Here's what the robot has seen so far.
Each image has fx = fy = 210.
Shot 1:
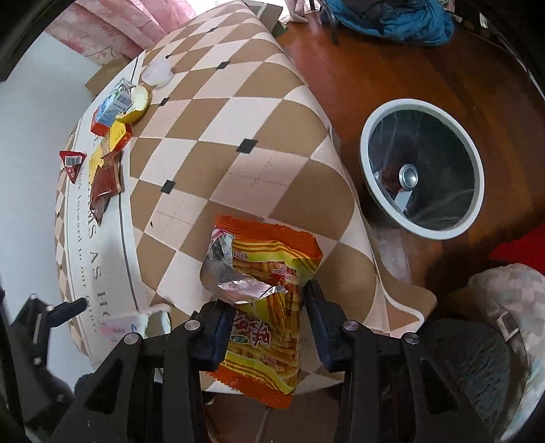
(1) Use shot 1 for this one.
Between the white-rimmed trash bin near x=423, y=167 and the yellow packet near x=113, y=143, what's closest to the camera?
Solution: yellow packet
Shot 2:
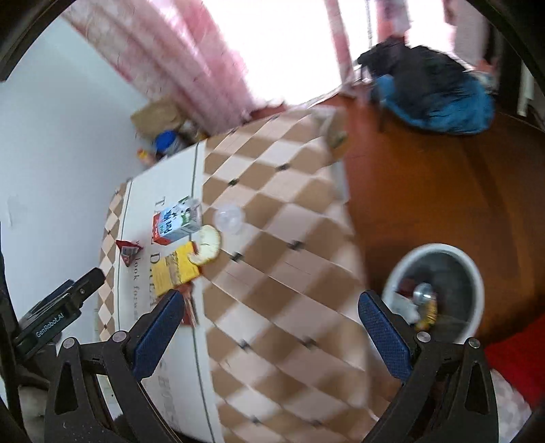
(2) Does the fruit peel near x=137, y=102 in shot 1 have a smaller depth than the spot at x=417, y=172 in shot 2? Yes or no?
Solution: Yes
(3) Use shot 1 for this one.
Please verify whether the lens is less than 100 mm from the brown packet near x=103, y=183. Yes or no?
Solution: No
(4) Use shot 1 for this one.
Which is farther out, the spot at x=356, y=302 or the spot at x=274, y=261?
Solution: spot at x=356, y=302
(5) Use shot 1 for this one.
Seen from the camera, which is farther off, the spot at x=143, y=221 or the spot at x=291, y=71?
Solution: spot at x=143, y=221
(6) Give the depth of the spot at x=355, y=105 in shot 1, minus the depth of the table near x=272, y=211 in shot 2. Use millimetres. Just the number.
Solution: 277
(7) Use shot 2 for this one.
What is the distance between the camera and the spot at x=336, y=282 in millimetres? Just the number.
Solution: 233
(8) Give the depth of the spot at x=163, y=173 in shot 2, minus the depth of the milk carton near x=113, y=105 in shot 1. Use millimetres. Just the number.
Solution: 209
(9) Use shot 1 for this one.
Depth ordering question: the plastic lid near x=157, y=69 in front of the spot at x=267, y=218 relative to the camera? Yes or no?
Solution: No
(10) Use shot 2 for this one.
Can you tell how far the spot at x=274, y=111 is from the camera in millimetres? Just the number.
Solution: 964
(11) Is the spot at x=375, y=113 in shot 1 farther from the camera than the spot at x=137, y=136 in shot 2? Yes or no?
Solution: No
